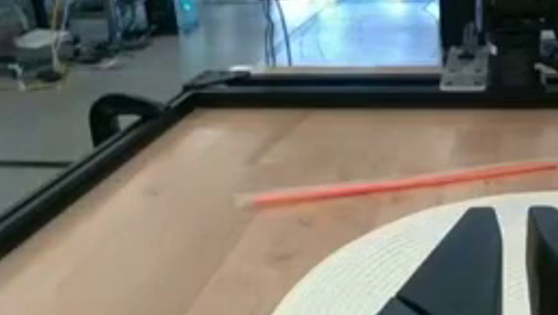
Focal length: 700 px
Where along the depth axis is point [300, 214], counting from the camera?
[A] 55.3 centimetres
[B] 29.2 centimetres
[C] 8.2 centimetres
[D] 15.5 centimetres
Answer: A
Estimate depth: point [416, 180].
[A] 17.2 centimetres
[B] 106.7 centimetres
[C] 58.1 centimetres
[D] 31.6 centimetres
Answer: C
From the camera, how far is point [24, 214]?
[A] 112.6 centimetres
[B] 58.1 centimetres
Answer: B
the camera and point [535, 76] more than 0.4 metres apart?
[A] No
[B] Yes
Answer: B
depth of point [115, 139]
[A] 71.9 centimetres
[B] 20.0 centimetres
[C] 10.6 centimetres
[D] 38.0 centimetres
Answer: A
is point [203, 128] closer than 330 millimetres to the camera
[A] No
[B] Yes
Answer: A
